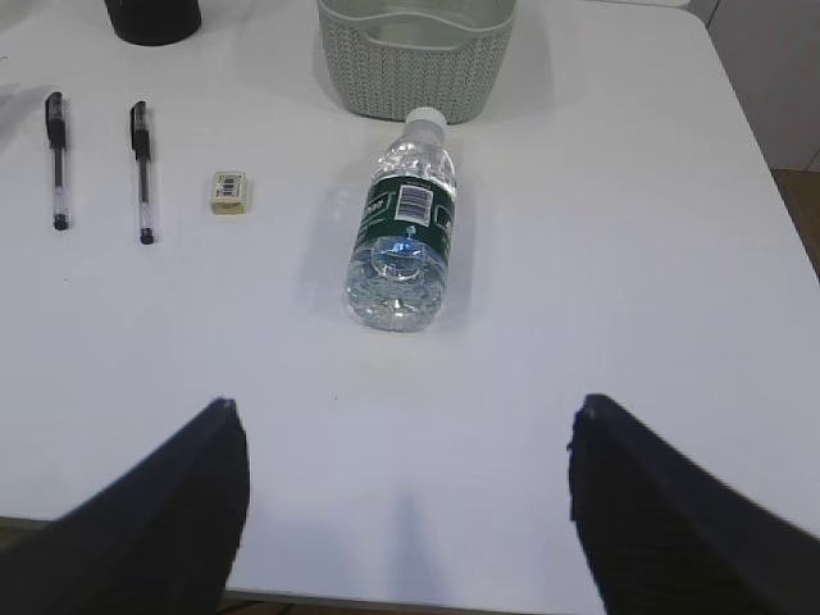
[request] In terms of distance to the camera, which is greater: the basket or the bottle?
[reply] The basket
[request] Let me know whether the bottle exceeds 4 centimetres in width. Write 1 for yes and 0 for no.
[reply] 1
